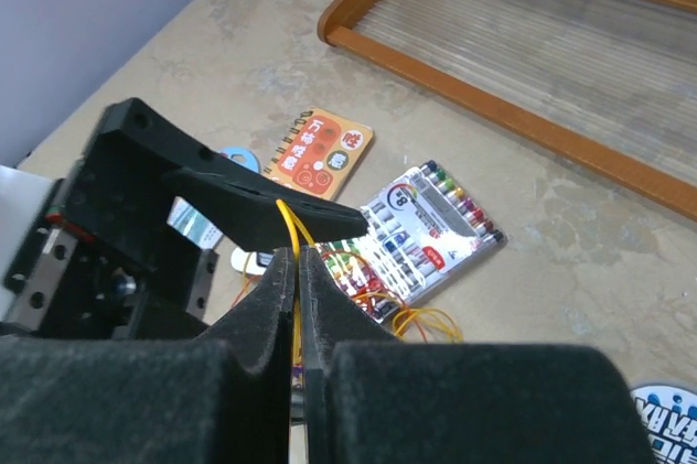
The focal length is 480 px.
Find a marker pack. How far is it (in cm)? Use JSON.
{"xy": [435, 232], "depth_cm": 39.3}
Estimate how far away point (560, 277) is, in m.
0.358
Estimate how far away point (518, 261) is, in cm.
37.4
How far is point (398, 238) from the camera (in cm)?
40.4
